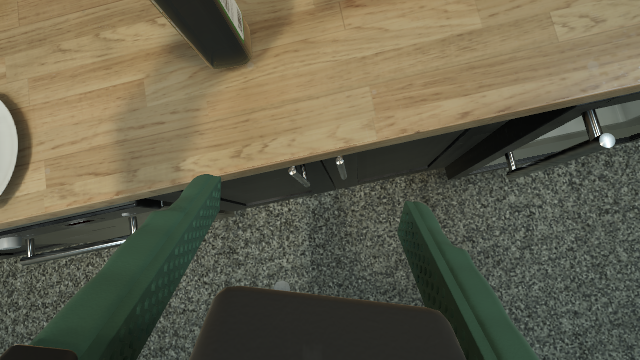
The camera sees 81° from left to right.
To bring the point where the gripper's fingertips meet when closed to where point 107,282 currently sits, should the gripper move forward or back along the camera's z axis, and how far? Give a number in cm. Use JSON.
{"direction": "back", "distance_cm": 7.7}

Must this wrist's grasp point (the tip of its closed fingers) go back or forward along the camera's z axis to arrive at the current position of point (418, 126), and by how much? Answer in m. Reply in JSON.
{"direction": "forward", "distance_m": 0.307}

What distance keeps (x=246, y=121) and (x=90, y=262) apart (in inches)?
51.14

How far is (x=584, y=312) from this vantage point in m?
1.250

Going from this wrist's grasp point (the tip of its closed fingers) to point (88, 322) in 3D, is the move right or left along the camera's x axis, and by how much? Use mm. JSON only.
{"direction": "left", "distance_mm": 45}

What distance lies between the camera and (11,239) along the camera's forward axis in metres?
0.783

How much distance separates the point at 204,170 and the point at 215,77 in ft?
0.423

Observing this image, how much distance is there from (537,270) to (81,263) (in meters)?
1.678

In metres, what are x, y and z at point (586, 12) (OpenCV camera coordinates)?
(0.336, -0.211, 0.472)

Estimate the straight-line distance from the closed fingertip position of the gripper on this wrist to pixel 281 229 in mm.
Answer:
1243

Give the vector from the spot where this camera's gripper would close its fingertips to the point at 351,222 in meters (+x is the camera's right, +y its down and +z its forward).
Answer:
(0.119, 0.144, 1.200)

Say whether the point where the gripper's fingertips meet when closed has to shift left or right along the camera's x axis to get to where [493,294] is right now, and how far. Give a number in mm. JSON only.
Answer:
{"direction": "right", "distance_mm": 54}

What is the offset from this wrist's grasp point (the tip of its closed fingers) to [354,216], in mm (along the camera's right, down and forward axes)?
(130, 122, 1202)

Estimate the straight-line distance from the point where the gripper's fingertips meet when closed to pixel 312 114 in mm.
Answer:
337

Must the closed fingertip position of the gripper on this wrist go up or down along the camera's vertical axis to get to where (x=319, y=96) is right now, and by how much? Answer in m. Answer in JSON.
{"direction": "up", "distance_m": 0.121}

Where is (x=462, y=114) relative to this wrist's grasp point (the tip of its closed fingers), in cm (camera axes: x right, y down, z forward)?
(18.3, -9.4, 30.3)

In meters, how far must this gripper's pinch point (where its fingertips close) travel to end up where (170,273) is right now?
0.073

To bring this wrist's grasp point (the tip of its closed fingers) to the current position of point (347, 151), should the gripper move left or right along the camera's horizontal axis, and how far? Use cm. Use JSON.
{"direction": "right", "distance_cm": 4.0}

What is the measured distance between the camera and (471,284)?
11.2 centimetres

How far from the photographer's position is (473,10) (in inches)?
19.21
